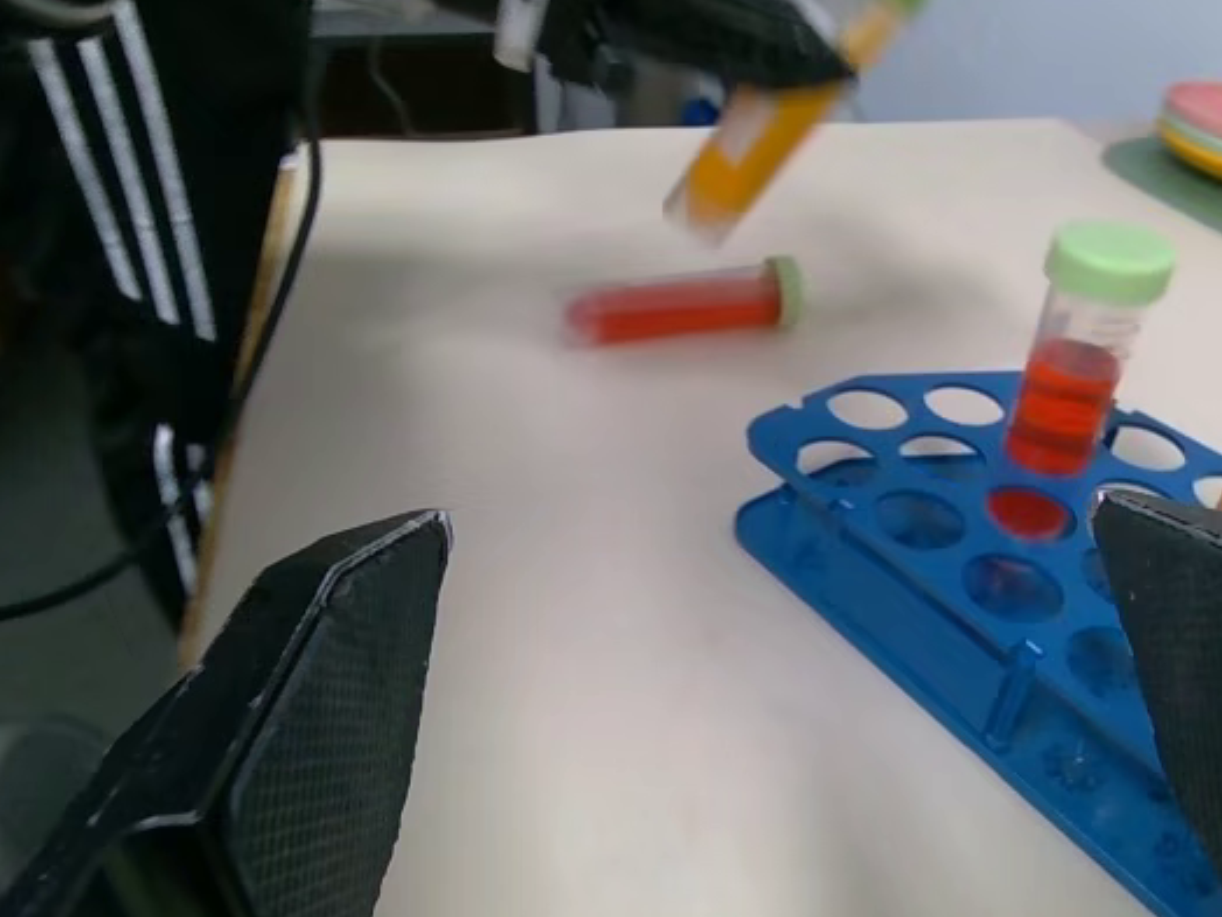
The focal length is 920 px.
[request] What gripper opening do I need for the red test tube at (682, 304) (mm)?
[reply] 27 millimetres
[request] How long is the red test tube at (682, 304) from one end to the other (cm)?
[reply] 10.6 centimetres
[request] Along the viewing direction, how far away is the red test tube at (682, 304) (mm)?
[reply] 411 millimetres
